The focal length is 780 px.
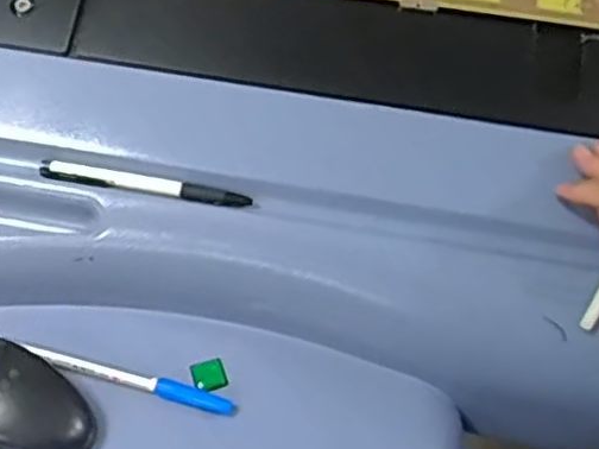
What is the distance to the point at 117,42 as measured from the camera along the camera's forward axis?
0.508m

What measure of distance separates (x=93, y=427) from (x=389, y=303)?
194 millimetres

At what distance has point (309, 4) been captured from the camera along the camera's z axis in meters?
0.518

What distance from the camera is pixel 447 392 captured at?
1.630ft

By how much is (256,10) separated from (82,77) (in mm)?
120

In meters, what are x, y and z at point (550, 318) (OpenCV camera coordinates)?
(0.147, 0.055, 0.460)

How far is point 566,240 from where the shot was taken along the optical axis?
0.469 meters

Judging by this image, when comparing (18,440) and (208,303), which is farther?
(208,303)

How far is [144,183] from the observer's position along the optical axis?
48.3 centimetres

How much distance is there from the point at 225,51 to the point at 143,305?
17.1 centimetres

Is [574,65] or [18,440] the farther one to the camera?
[574,65]

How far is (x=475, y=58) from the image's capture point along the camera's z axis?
0.514 metres

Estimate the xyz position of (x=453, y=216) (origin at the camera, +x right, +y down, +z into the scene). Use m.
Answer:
(0.092, -0.004, 0.472)

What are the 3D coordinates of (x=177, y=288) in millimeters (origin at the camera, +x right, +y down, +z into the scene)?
(-78, 41, 501)

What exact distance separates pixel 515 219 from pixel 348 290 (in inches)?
4.34

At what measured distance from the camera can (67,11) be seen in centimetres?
51.7

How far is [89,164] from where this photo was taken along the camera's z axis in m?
0.488

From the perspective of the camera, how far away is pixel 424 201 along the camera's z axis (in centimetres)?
47.3

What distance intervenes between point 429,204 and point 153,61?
0.196 metres

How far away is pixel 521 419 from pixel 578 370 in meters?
0.053
